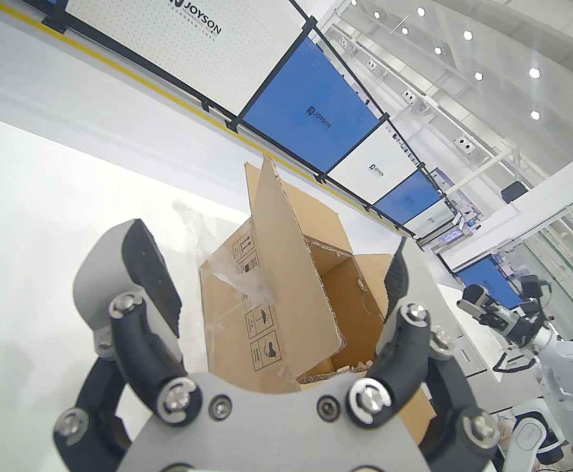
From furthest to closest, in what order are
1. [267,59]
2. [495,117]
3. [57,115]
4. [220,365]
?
[495,117], [267,59], [57,115], [220,365]

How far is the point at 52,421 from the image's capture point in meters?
0.233

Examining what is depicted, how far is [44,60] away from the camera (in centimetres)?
126.3

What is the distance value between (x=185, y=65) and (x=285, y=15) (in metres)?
0.883

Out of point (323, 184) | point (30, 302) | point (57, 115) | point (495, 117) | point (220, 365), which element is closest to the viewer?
point (30, 302)

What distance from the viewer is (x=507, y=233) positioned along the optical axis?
4.847 m

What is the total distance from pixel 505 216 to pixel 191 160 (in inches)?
227.89

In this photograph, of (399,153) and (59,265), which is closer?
(59,265)

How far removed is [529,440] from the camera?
4.252 feet

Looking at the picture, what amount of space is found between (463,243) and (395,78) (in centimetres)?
410.1

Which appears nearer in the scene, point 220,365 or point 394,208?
point 220,365

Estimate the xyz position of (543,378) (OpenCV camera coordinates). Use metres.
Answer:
(0.520, 0.290, 0.496)

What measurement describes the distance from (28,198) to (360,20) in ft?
26.546

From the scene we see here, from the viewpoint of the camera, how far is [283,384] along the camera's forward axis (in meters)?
0.270

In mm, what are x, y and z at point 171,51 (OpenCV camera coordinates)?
(-891, -1431, 1849)

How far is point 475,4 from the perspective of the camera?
425.8cm

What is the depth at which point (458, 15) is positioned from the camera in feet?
15.129

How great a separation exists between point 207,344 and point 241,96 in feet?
7.886

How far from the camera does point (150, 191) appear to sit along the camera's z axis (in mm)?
490

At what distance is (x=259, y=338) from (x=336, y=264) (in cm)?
33.3

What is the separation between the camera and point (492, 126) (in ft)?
18.203

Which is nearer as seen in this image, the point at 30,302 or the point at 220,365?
the point at 30,302

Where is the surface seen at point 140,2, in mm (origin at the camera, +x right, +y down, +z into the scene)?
(-997, -1597, 1565)
